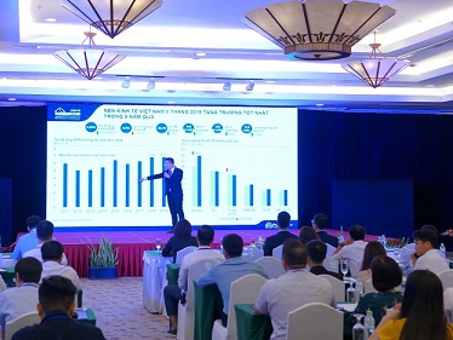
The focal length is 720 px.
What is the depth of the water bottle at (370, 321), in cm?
485.7
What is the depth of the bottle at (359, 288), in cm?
600.9
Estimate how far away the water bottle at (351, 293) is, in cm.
635.5
